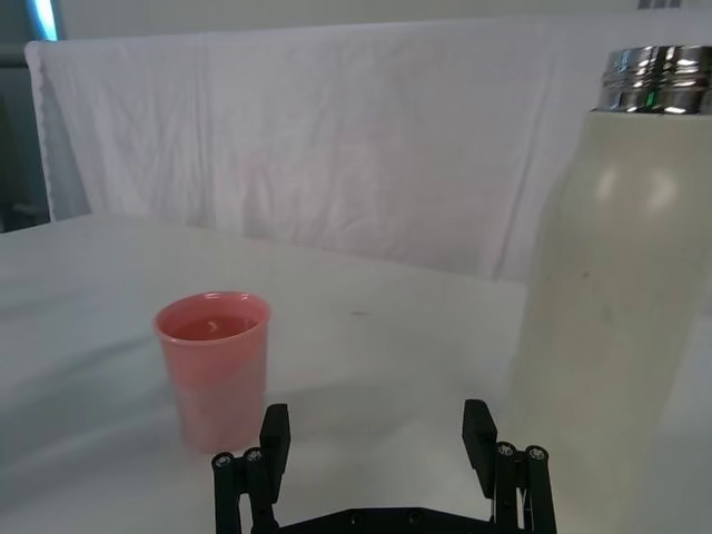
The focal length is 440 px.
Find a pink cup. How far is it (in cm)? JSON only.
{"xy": [208, 388], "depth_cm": 24.9}
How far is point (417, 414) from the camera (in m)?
0.31
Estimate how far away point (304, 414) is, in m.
0.31
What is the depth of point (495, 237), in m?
0.59
